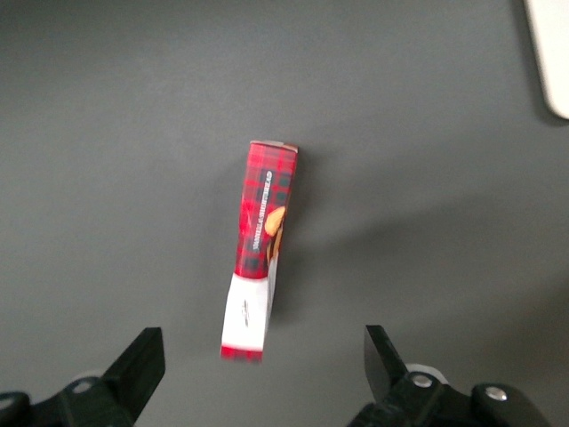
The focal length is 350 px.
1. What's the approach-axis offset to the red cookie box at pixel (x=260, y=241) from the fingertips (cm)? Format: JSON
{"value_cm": 14.5}
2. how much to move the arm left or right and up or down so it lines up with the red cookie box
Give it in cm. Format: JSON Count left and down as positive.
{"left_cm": 1.1, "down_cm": -0.8}
